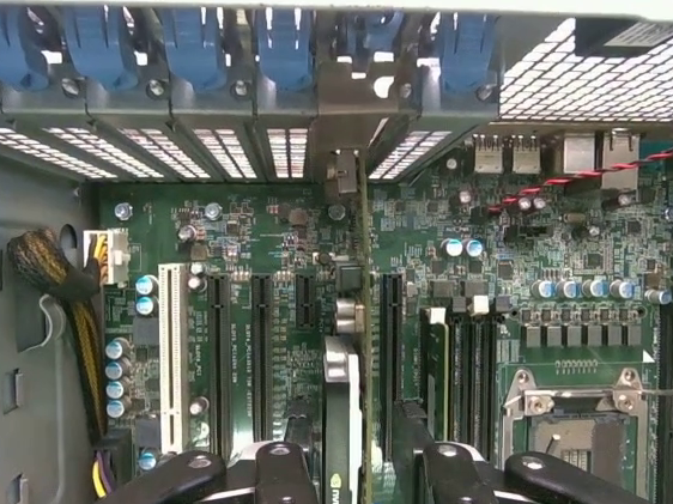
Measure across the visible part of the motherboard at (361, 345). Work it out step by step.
Actual span ≈ 27.3 cm
Opposite edges: (106, 356), (662, 333)
Span in the image = √((662 - 106)² + (356 - 333)²) = 556 px
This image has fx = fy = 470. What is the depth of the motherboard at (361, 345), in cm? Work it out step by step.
Depth = focal length · actual span / span in the image = 470 · 27.3 / 556 = 23.1 cm
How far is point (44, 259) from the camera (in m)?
0.15
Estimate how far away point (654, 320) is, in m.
0.24
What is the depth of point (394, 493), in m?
0.23
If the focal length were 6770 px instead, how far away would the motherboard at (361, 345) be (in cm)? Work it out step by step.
Depth = focal length · actual span / span in the image = 6770 · 27.3 / 556 = 332.4 cm
